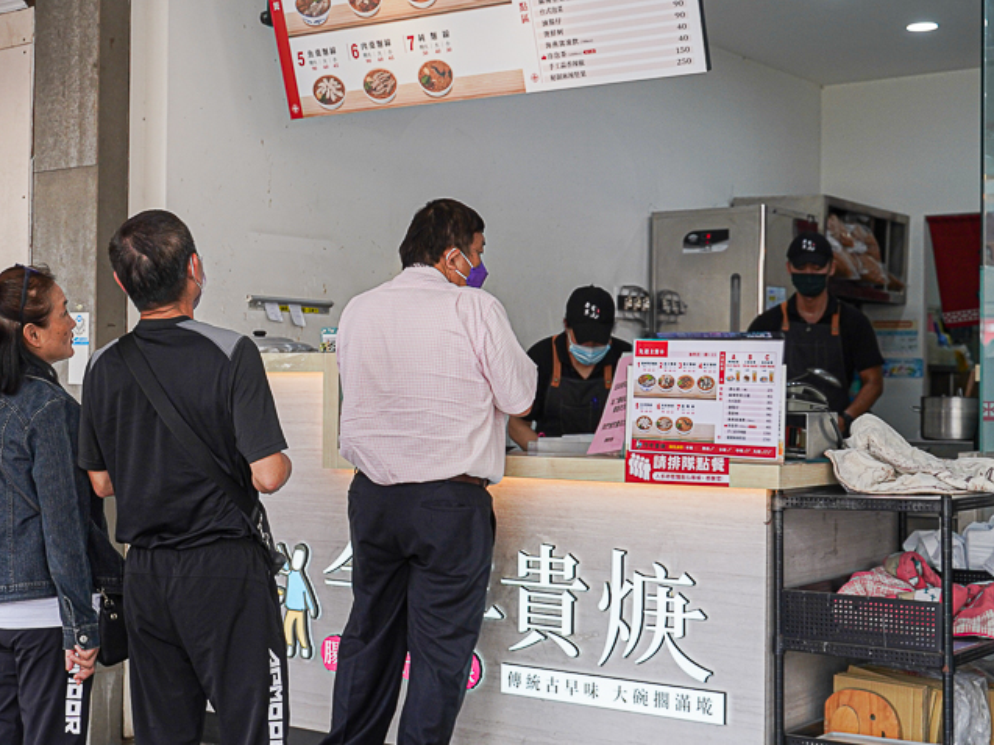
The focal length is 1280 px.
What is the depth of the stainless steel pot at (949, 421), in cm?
599.2
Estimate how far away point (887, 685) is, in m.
3.39
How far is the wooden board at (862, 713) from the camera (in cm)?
346.9
